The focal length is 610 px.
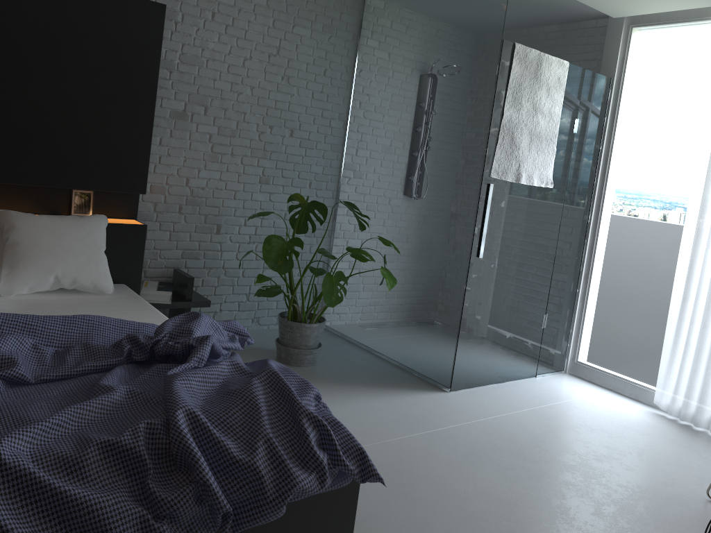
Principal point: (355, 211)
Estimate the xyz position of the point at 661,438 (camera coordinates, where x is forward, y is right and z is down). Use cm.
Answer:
(340, 169, 126)

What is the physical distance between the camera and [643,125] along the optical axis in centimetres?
412

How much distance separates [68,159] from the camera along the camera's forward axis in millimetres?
3349

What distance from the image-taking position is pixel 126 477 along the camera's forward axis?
1398 millimetres

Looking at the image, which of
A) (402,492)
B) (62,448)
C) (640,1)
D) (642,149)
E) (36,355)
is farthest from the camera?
(642,149)

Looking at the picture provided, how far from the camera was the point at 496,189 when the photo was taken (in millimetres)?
3663

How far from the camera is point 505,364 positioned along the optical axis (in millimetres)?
3968

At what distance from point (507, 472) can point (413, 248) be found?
159 cm

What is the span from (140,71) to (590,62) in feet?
10.2

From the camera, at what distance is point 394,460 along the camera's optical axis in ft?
8.93

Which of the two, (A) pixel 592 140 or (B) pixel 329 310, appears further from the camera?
(B) pixel 329 310

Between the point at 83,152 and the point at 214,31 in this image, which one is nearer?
the point at 83,152

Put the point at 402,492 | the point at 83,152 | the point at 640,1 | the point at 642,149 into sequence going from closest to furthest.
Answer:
1. the point at 402,492
2. the point at 83,152
3. the point at 640,1
4. the point at 642,149

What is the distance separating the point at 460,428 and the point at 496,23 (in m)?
2.26

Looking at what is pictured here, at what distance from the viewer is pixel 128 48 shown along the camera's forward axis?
3458mm

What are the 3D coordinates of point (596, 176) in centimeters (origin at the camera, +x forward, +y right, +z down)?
(428, 168, -25)

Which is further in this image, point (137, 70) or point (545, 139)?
point (545, 139)

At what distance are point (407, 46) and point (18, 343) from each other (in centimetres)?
306

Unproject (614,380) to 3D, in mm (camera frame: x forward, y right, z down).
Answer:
(4120, 1737, 1135)

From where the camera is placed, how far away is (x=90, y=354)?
202cm

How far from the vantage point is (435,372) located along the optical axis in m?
3.78

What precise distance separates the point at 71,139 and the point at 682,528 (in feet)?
11.3

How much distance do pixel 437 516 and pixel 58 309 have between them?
188 centimetres
